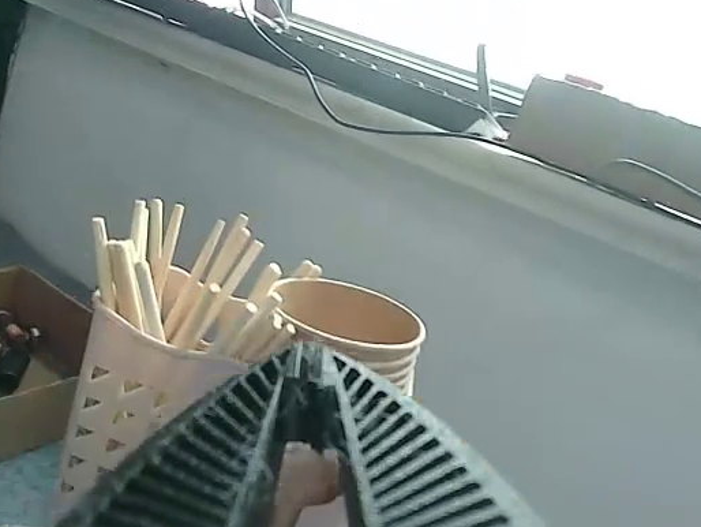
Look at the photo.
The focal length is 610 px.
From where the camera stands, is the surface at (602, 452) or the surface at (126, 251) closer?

The surface at (126, 251).

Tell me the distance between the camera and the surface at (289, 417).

Approx. 4.3 inches.

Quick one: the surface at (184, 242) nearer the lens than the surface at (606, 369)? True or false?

False.

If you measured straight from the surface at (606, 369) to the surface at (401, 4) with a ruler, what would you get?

Approx. 25.6 inches.

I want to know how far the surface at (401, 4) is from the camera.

Approx. 34.8 inches.

